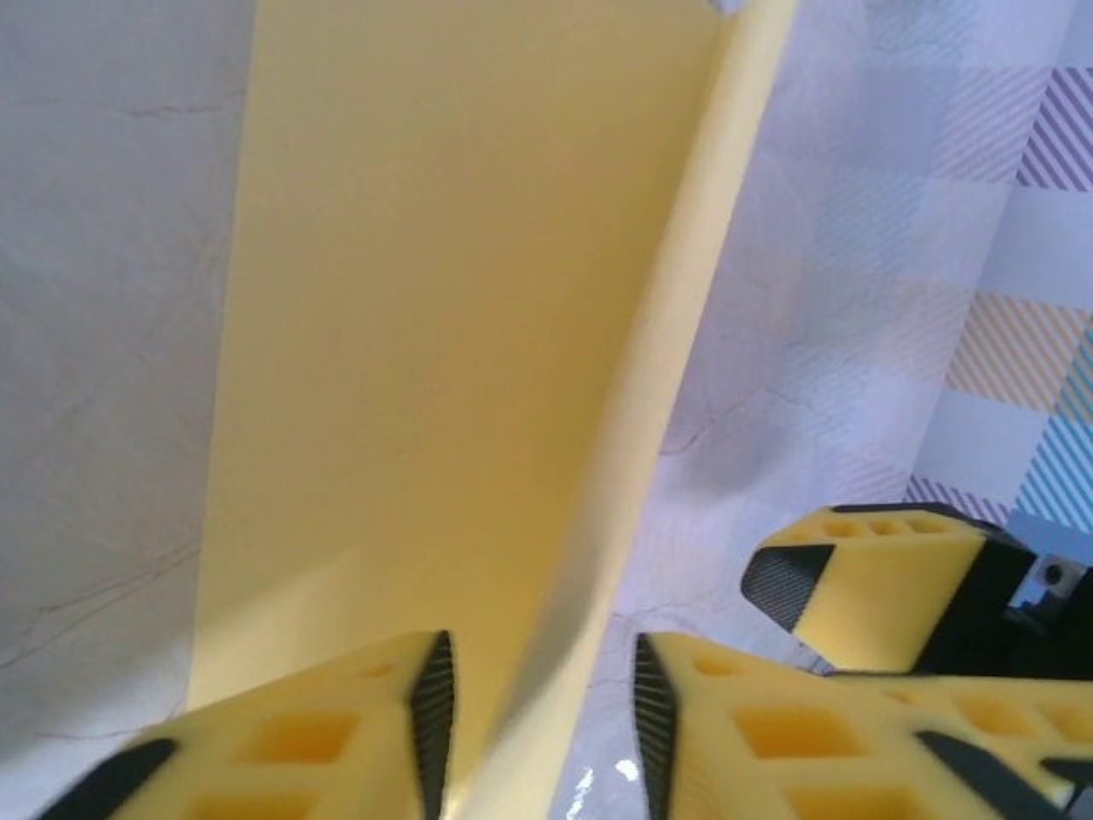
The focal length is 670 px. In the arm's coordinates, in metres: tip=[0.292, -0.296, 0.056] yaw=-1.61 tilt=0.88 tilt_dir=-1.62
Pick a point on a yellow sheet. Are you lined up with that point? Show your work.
Yellow sheet: pixel (487, 187)
Going straight down, the gripper lands at: (370, 556)
Error right in the image ≈ 0.030 m
Error up in the image ≈ 0.057 m
Image right, in the arm's axes = (cos(yaw), sin(yaw)) = (cos(-1.61), sin(-1.61)) = (-0.039, -0.999)
Image up, in the arm's axes = (-sin(yaw), cos(yaw)) = (0.999, -0.039)
Move = error right × image right + error up × image up = 0.030 × (-0.039, -0.999) + 0.057 × (0.999, -0.039) = (0.056, -0.032) m
Target = tip + move = (0.292, -0.296) + (0.056, -0.032) = (0.348, -0.328) m
Length of the move = √(0.056² + (-0.032)²) = 0.064 m
Lined up (within 0.02 m)? 0.064 ≥ 0.02, so no
